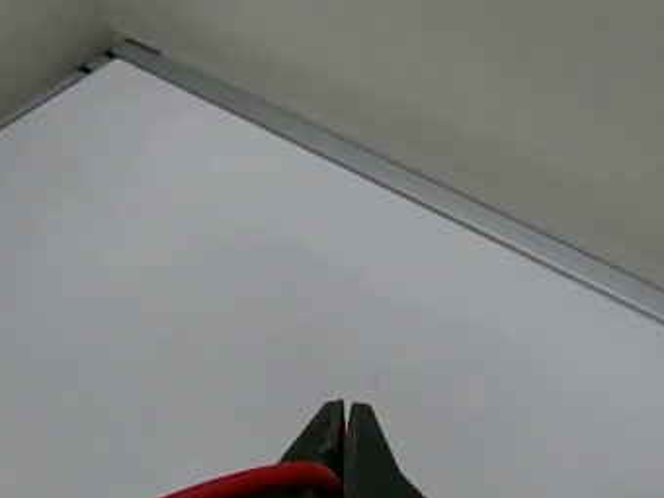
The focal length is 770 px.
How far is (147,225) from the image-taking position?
22.02 inches

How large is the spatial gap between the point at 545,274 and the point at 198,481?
254 millimetres

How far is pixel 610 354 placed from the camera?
0.45m

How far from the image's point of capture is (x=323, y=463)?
10.9 centimetres

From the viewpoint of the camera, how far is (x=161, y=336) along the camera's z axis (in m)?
0.49

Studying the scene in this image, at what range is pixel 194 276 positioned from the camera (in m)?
0.52

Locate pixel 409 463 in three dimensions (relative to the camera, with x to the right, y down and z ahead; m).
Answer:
(0.042, 0.118, 0.409)

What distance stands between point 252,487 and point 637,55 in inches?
14.88

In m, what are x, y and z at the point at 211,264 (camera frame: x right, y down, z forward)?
(-0.081, 0.012, 0.527)

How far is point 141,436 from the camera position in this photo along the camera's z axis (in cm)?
43.7

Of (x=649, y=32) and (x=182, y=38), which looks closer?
(x=649, y=32)

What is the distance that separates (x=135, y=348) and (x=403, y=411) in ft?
0.57

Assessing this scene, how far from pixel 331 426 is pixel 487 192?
44.1 centimetres

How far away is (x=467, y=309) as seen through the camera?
18.94 inches

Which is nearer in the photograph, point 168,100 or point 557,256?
point 557,256

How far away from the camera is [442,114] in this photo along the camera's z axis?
1.755 feet

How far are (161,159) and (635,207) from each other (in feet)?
1.16

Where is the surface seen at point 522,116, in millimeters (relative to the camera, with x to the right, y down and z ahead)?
(120, -83, 487)

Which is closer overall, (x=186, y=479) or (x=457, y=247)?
(x=186, y=479)

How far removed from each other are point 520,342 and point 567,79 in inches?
6.19

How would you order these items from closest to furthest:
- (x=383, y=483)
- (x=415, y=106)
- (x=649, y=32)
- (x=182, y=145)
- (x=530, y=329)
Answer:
1. (x=383, y=483)
2. (x=649, y=32)
3. (x=530, y=329)
4. (x=415, y=106)
5. (x=182, y=145)

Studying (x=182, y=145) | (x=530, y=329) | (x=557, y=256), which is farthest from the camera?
(x=182, y=145)

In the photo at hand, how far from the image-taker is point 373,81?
56.1cm
